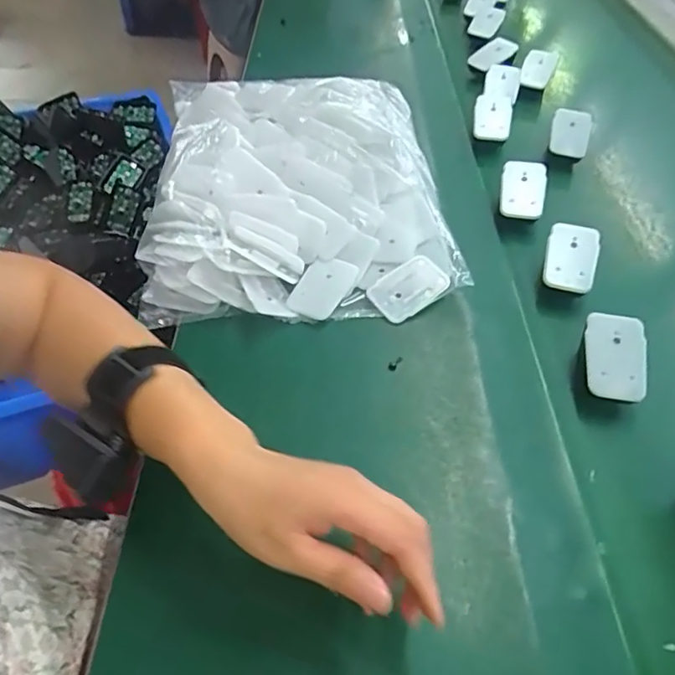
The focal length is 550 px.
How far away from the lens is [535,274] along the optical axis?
0.52 meters

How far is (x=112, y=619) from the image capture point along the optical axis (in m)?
0.32

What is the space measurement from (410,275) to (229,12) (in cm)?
106.2

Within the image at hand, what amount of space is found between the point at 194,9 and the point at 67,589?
1.92m

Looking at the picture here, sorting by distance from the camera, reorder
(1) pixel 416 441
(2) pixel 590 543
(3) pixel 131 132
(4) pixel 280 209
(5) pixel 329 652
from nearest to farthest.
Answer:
(5) pixel 329 652
(2) pixel 590 543
(1) pixel 416 441
(4) pixel 280 209
(3) pixel 131 132

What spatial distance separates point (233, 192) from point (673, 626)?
0.45m

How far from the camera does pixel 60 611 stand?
1.169 ft

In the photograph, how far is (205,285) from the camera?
46.4 cm

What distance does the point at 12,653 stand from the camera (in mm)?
313

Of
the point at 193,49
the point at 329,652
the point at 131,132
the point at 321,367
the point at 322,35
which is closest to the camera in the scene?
the point at 329,652

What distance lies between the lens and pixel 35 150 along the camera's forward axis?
0.76m

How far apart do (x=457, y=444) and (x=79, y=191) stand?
61.0 centimetres

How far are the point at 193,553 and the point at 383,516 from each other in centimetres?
13.5

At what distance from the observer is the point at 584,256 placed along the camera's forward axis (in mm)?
487

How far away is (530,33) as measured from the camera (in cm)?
93.1

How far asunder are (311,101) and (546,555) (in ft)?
1.51

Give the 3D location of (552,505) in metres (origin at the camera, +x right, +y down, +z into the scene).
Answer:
(0.141, 0.110, 0.362)

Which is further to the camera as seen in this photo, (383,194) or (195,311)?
(383,194)

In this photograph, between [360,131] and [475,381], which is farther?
[360,131]

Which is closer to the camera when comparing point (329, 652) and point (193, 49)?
point (329, 652)

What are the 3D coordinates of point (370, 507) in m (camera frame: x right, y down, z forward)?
(0.017, 0.087, 0.283)

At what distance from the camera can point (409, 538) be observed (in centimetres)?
27.8

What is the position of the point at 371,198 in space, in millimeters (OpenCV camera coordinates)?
(31, -128, 512)
